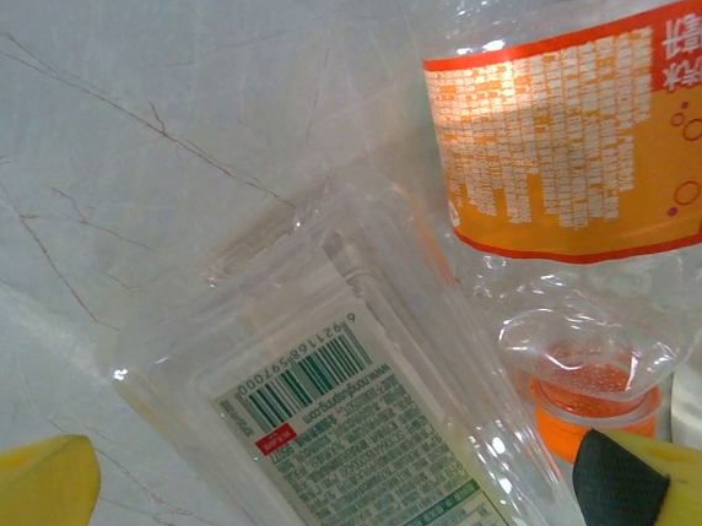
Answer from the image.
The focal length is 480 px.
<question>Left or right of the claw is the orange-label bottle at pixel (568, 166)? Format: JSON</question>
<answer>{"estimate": "right"}</answer>
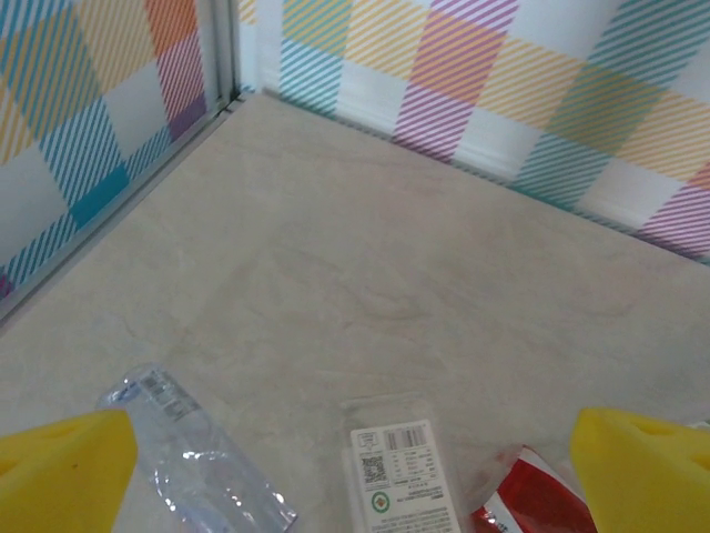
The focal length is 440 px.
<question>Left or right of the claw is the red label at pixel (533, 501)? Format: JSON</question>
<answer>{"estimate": "right"}</answer>
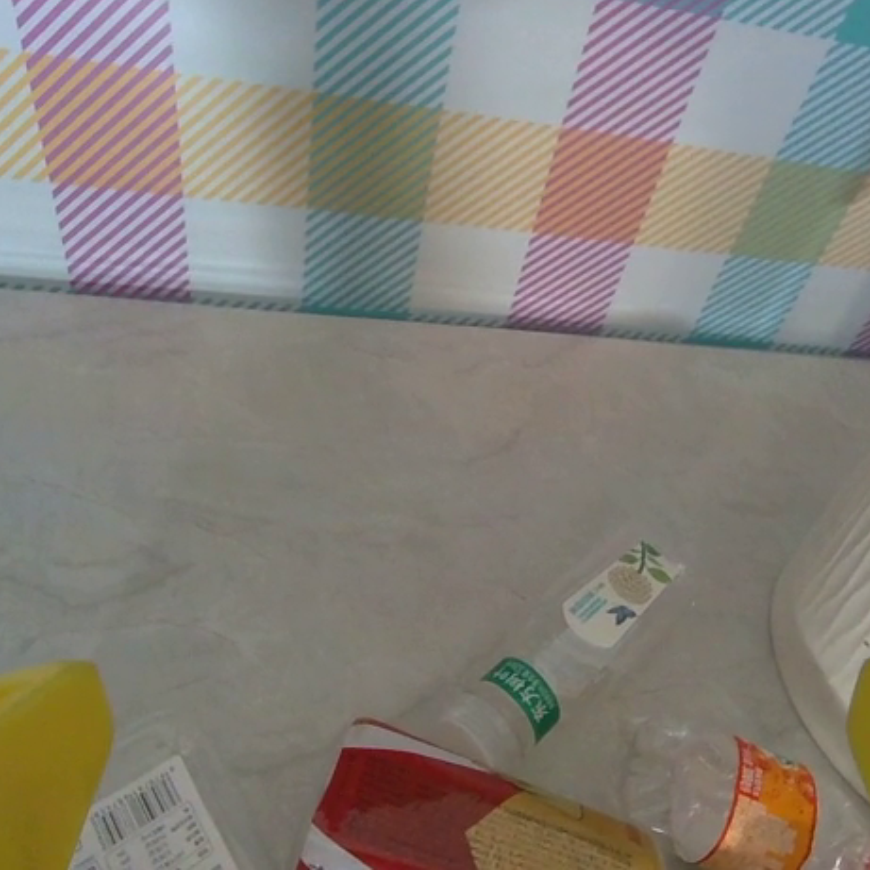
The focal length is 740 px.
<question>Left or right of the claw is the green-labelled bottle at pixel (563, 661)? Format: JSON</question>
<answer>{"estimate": "right"}</answer>
